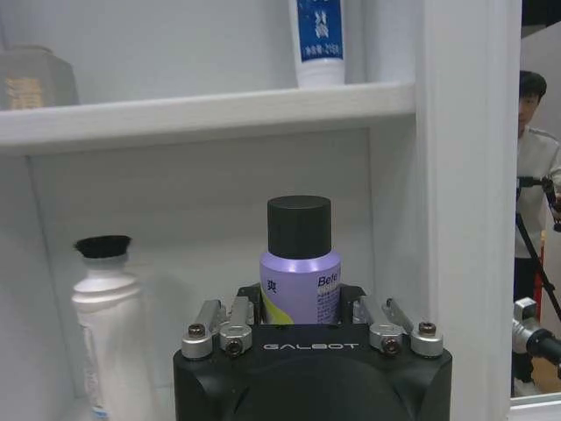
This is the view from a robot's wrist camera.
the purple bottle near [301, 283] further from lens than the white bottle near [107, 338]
No.
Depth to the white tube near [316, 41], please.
Its depth is about 0.221 m.
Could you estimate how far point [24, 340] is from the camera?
About 0.238 m from the camera.
